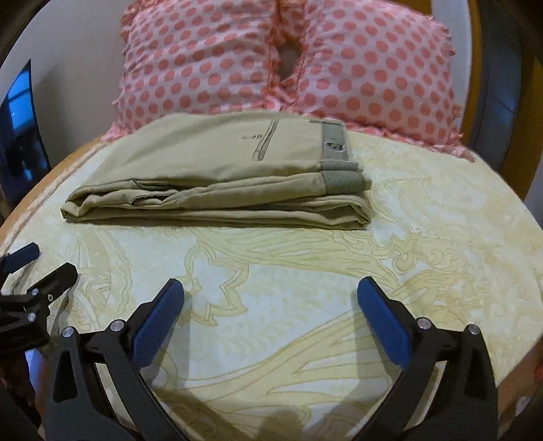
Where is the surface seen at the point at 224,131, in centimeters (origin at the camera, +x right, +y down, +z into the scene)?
(-6.3, -12.0, 25.8)

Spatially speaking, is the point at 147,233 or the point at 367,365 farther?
the point at 147,233

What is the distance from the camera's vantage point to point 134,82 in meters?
0.346

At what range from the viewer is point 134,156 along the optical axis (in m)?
0.227

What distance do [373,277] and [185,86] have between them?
473 millimetres

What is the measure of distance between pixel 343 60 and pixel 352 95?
7.6cm

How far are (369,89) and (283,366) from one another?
16.99 inches

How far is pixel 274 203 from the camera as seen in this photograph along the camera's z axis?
15.4 centimetres

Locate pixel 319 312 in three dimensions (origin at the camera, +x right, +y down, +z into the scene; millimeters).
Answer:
(26, 49, 103)

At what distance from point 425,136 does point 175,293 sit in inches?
19.41

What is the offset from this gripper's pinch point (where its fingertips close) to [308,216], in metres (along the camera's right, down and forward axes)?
(0.026, -0.040, 0.021)

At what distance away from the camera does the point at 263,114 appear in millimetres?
296

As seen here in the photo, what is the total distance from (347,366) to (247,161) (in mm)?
158

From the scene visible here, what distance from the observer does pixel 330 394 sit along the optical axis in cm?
6.9

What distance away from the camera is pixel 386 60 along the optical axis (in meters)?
0.267

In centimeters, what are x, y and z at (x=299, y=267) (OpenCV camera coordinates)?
(1.7, 2.9, 12.6)

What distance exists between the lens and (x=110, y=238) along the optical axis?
143 millimetres

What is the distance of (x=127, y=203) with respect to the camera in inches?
5.67

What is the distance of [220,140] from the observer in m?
0.238

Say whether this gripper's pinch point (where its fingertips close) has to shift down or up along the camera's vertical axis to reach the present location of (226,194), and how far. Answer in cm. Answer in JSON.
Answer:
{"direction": "up", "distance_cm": 5.6}

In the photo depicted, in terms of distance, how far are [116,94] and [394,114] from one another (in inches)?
31.84

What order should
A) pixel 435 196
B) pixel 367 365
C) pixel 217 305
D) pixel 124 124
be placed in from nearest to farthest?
pixel 367 365
pixel 217 305
pixel 435 196
pixel 124 124

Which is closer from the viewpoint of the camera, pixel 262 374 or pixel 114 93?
pixel 262 374

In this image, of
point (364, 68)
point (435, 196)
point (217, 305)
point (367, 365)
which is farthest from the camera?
point (364, 68)

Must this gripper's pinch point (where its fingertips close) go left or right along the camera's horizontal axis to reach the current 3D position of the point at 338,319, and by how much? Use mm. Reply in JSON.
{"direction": "right", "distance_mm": 35}

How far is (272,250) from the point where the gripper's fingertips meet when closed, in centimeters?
1.9

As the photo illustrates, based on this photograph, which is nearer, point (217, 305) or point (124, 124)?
point (217, 305)
